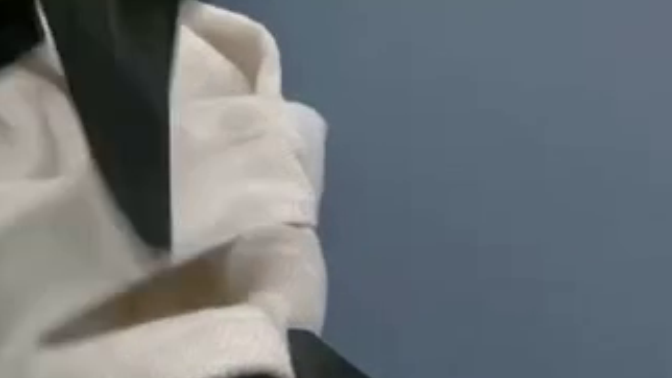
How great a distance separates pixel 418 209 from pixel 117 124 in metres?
0.241

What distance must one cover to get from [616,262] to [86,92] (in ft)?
0.913

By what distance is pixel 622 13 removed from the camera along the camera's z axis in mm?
525

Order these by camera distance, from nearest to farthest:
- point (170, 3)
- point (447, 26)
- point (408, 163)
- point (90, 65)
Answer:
point (90, 65) → point (170, 3) → point (408, 163) → point (447, 26)

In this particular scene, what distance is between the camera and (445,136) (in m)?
0.387

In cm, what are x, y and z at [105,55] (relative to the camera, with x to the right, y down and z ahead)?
(-3.9, -2.3, 11.2)

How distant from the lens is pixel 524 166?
14.77 inches

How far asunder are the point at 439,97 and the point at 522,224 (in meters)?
0.108

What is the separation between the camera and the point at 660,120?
1.388 feet

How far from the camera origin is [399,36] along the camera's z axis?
46.7cm

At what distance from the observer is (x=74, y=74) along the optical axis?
0.111m

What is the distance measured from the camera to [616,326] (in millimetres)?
298

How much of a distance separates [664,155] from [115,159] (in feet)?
1.168

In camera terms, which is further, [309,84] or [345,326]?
[309,84]

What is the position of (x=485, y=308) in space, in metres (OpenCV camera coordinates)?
(0.061, 0.050, 0.296)

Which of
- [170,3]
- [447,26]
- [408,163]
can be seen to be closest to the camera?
[170,3]

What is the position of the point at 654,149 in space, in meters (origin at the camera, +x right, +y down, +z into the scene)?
(0.168, -0.020, 0.400)

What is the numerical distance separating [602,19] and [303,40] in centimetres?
21.2

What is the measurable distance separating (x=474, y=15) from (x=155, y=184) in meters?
0.419

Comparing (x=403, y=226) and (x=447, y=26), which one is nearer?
(x=403, y=226)

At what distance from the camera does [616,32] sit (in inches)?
19.74

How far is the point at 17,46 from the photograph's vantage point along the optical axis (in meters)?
0.178

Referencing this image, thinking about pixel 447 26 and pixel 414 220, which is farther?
pixel 447 26
